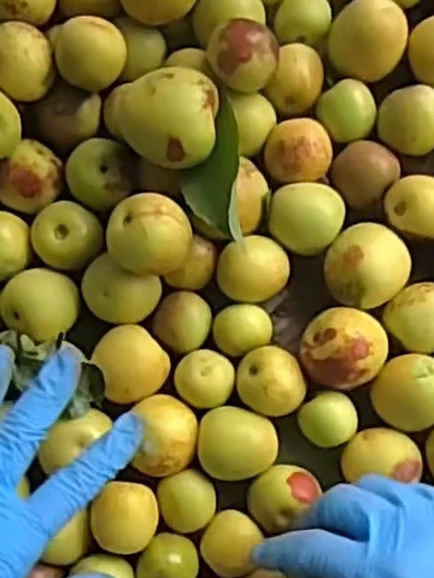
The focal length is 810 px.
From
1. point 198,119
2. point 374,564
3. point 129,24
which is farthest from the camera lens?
point 129,24

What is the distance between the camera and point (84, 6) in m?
0.416

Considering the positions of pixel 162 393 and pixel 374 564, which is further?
pixel 162 393

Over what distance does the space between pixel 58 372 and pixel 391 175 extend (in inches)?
7.74

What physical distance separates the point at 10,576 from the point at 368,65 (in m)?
0.299

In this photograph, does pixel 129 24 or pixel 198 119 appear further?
pixel 129 24

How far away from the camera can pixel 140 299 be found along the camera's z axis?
0.412 m

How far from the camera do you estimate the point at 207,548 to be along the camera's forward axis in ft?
1.314

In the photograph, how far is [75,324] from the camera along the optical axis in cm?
41.5

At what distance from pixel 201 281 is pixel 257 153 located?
0.237 feet

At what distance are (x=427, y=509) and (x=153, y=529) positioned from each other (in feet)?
0.449

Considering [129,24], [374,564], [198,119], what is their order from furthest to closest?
[129,24]
[198,119]
[374,564]

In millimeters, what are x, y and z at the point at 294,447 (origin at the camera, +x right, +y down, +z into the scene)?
(40, 82, 412)

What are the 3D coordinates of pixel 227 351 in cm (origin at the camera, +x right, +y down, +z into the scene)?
(0.5, 3.2, 41.1)

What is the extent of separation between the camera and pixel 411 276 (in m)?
0.417

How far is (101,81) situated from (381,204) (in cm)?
15.4

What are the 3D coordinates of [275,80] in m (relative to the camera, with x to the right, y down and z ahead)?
(0.029, -0.105, 0.416)

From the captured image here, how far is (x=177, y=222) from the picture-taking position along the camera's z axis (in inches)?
15.08

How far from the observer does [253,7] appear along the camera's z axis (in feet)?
1.389

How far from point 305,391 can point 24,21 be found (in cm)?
22.9

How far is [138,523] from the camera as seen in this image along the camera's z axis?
39.2 centimetres

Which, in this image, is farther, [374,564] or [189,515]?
[189,515]

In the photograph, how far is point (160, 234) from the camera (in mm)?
378
